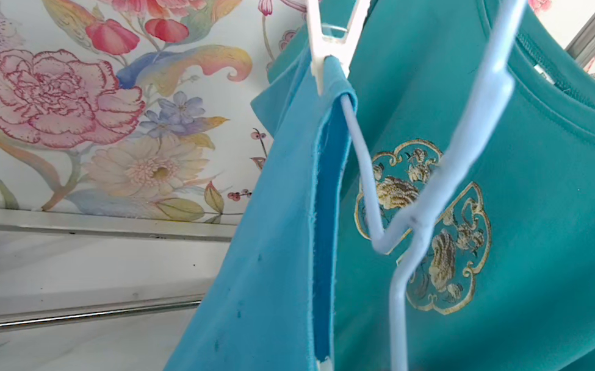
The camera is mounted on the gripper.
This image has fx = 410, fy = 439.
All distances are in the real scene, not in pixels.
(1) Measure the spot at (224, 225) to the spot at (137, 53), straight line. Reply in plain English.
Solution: 29.3 cm
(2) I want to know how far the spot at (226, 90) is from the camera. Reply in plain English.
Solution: 53.7 cm or so.
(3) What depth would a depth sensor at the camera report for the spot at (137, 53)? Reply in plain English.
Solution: It's roughly 49.1 cm from the lens.
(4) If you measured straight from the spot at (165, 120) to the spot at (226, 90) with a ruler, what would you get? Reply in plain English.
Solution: Close to 8.4 cm.
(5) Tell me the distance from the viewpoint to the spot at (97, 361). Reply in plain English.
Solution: About 52.5 cm from the camera.
